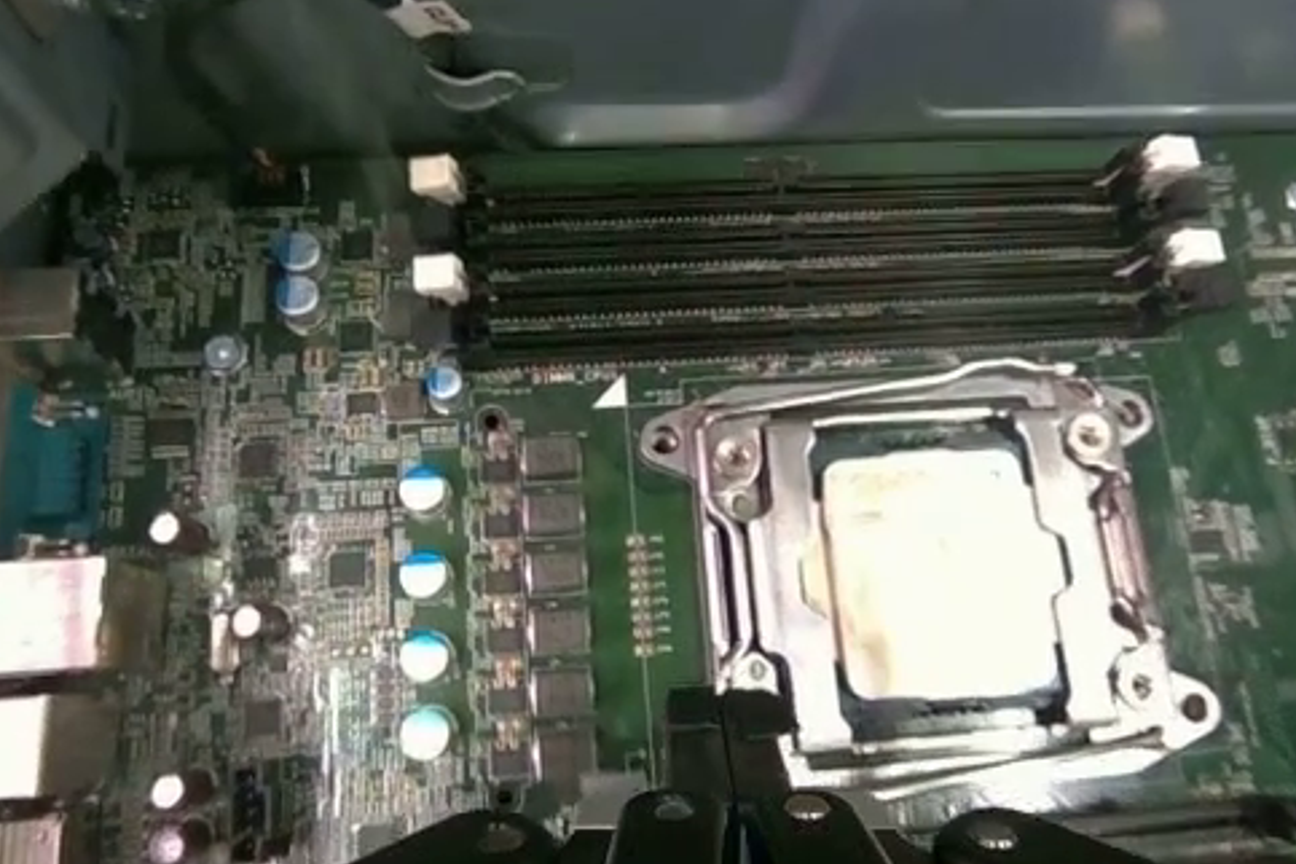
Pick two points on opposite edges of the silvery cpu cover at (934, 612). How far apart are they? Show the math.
Physical span ~ 7.4 cm
Opposite edges: (908, 380), (954, 786)
Span in pixels = sqrt((954 - 908)**2 + (786 - 380)**2) = 409 px
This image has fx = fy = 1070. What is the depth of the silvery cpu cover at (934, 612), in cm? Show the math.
Distance from the camera = focal length * physical span / span in pixels = 1070 * 7.4 / 409 = 19.4 cm
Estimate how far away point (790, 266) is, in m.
0.215
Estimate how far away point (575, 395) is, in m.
0.205
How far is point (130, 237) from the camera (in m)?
0.207
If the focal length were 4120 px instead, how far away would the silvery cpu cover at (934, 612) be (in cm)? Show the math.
Distance from the camera = focal length * physical span / span in pixels = 4120 * 7.4 / 409 = 74.5 cm
